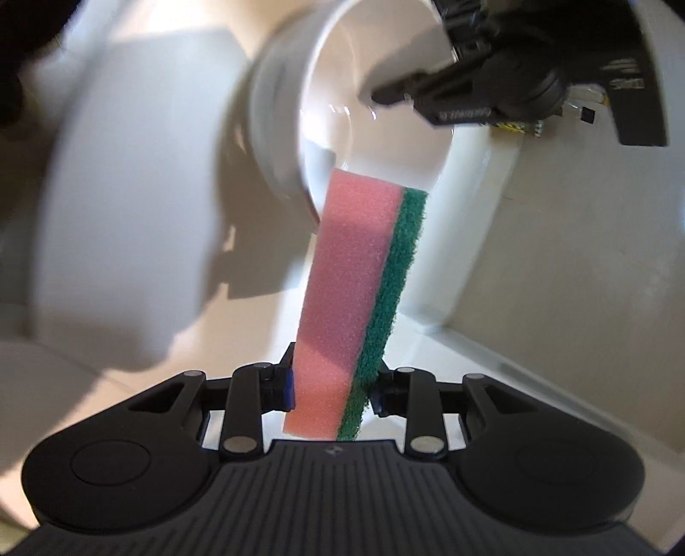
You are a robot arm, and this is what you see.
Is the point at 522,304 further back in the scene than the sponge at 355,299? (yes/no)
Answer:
Yes
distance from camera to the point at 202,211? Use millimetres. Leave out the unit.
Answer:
213
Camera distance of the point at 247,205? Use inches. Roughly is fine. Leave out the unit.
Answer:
9
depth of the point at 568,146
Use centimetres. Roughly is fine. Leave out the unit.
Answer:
50
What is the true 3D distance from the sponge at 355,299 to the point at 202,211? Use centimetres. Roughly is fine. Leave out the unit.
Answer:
16
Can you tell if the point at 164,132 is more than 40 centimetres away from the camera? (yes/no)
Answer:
No
